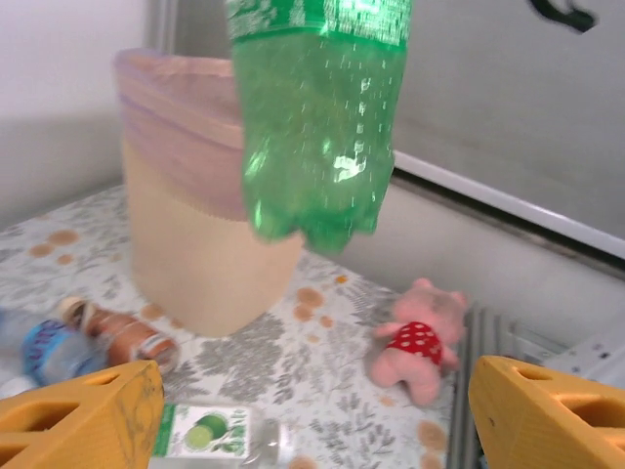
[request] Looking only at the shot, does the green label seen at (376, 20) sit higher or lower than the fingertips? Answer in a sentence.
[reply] The green label seen at (376, 20) is higher in the shot.
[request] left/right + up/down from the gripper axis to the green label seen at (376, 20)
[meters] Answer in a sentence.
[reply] The gripper should go 0.018 m to the right and 0.081 m up.
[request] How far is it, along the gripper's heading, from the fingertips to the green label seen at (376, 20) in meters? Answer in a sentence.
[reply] For the fingertips to be even with the green label seen at (376, 20), the arm must advance 0.063 m.
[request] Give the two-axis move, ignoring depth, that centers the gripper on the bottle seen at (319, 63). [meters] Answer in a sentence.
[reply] In the plane normal to the approach direction, the tool must move to align with the bottle seen at (319, 63) by 0.001 m to the right and 0.069 m up.
